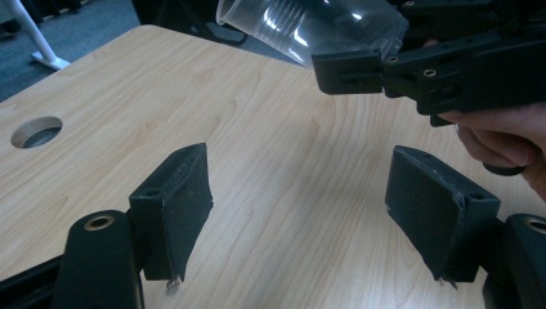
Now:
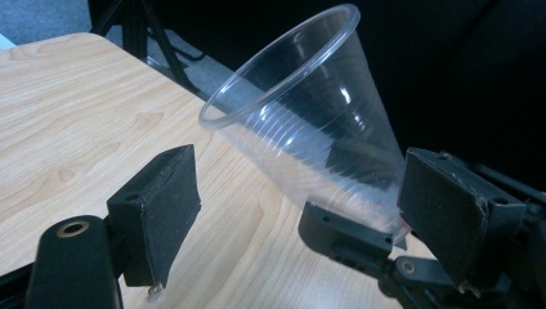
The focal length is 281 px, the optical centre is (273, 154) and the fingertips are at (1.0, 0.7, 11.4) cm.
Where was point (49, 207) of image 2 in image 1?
[145, 150]
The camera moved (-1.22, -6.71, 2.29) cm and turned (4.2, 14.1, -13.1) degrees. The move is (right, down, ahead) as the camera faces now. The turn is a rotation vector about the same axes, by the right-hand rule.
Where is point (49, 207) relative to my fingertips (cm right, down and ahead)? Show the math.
Same point in image 1: (145, 150)
Lens distortion: small
Corrected for the turn = (145, 150) rotated by (-4.2, -14.1, 13.1) degrees = (53, 129)
Parallax in y = 129 − 207 = -78 px
Pixels from centre = 129 − 154 = -25 px
Depth = (focal length × move down − pixels from centre × move ahead) / parallax = (281 × (-6.71) − (-25) × 2.29) / (-78) = (-1885.51 − (-57.25)) / (-78) = -1828.26 / (-78) = 23.4 cm
Right of the camera ≈ -18.8 cm
Down from the camera ≈ 4.5 cm
From the fingertips = (right, down, depth) − fingertips = (-18.8, 4.5, 23.4) − (1.0, 0.7, 11.4) = (-19.8, 3.8, 12.0) cm
Between the fingers? no
